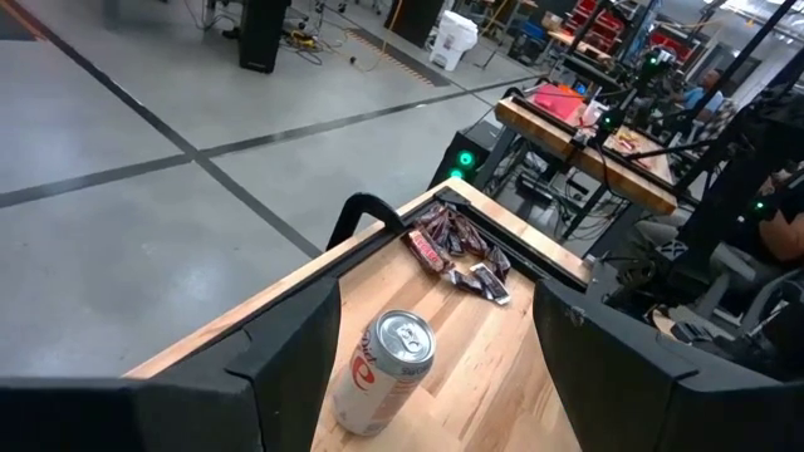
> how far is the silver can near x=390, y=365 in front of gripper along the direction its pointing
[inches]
6.8 inches along the approach axis.
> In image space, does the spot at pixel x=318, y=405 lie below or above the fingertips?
In the image, the spot at pixel x=318, y=405 is below the fingertips.
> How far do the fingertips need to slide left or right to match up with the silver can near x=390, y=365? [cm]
Should be 2.2 centimeters to the left.
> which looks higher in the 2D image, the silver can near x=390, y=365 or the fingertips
In the 2D image, the fingertips appear higher than the silver can near x=390, y=365.
